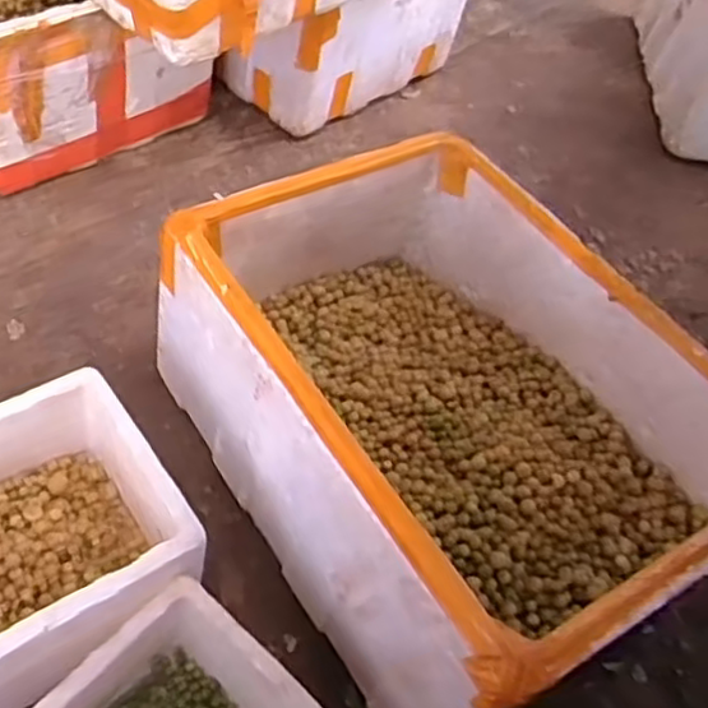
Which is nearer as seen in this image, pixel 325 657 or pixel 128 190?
pixel 325 657

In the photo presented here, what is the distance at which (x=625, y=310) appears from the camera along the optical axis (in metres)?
0.954

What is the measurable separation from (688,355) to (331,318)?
1.354 ft

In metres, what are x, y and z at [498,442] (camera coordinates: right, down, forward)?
(0.153, 0.095, 0.931)

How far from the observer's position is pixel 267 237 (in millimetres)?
968

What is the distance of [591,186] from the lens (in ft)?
5.079

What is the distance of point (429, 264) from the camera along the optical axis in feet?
3.838

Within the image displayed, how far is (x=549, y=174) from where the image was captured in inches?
61.27

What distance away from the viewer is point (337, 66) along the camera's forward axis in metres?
1.353

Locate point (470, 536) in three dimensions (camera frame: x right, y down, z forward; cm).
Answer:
(10.8, 17.6, 82.9)

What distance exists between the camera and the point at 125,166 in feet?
4.308

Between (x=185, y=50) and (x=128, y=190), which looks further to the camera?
(x=128, y=190)

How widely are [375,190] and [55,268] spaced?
49.5 centimetres

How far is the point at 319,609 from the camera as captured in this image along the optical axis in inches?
35.24

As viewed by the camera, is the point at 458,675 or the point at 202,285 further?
the point at 202,285

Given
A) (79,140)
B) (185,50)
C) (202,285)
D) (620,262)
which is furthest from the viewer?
(620,262)

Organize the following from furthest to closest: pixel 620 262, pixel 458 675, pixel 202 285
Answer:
pixel 620 262 → pixel 202 285 → pixel 458 675

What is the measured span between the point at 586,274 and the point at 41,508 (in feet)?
2.222

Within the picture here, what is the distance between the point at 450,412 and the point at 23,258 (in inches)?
26.18

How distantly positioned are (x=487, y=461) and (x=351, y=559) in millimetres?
206

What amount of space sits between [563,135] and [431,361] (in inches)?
31.26

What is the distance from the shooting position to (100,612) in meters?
0.740

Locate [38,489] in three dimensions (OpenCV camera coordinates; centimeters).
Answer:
(-36.4, 15.7, 89.7)
